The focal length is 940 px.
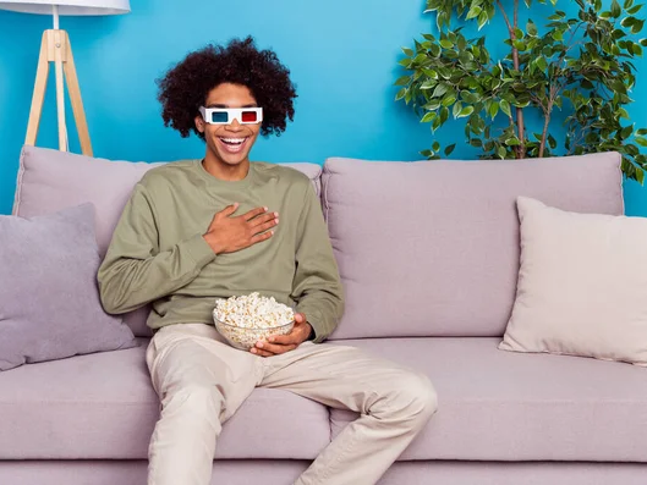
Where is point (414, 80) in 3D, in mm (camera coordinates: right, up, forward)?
(301, 541, 3113)

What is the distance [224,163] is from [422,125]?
1207mm

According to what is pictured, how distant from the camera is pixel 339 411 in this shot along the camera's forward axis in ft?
6.63

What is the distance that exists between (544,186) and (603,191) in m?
0.16

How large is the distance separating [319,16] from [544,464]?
6.06 ft

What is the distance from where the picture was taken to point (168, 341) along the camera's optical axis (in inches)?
83.4

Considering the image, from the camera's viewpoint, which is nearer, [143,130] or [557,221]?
[557,221]

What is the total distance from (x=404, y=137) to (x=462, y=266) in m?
1.05

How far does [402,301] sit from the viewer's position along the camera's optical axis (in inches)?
94.8

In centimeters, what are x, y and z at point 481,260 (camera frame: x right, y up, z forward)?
(41, -5, 243)

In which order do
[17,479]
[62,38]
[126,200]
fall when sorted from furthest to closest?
[62,38]
[126,200]
[17,479]

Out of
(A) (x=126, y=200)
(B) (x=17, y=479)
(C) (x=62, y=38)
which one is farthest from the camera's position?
(C) (x=62, y=38)

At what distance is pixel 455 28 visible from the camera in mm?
3292

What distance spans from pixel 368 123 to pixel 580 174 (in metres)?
1.03

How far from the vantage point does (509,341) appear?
7.61ft

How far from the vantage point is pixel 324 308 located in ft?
7.45

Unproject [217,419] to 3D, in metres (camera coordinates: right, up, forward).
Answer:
(-0.21, -0.35, 1.83)

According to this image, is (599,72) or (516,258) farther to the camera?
(599,72)

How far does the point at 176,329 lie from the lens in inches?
85.7

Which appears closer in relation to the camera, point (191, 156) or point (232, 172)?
point (232, 172)

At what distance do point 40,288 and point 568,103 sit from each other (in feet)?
6.76

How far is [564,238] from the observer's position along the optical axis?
2296 mm

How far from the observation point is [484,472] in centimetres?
204
